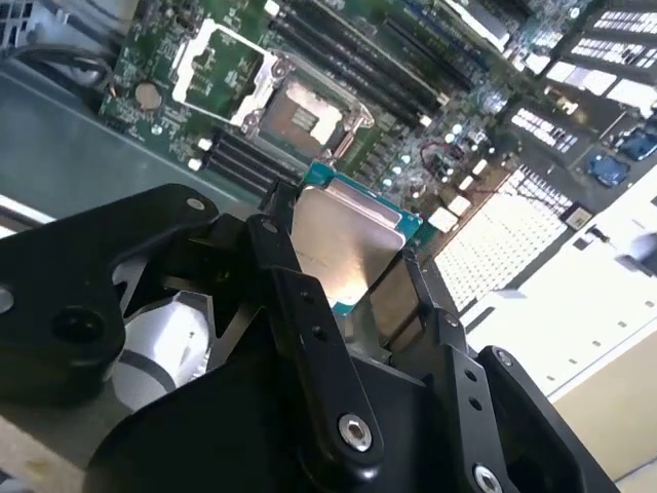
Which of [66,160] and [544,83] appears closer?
[66,160]

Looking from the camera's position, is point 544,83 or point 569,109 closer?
point 569,109

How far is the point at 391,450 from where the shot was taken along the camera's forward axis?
0.228 feet

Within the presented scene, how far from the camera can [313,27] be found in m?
0.302

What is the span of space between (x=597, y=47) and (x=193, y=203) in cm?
31.9

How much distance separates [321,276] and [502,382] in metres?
0.070

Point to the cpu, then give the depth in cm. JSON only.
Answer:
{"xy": [343, 248], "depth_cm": 14.1}

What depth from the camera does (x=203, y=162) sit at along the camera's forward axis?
0.346 m

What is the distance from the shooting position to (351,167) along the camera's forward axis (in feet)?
1.196

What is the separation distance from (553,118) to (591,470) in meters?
0.270

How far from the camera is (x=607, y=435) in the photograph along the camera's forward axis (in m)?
2.204

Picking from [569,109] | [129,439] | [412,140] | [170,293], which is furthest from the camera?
[412,140]

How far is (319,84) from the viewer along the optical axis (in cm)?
32.4

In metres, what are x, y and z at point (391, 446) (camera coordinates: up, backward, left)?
(-0.035, -0.070, -0.011)

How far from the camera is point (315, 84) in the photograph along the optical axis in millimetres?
324

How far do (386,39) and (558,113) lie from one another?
13.8 centimetres

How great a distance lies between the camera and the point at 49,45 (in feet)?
1.035

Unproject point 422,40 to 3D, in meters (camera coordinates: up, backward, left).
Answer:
(0.158, -0.311, -0.073)
